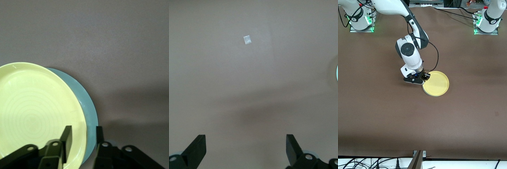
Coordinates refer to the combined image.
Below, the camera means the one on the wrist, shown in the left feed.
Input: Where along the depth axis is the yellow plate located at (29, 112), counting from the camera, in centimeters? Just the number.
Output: 22.5
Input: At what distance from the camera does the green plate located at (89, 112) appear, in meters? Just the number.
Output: 0.198
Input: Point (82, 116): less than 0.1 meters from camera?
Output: no
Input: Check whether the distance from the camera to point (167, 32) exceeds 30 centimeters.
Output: no
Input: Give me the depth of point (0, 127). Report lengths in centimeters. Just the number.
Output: 23.9
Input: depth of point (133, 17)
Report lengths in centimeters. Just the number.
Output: 18.7
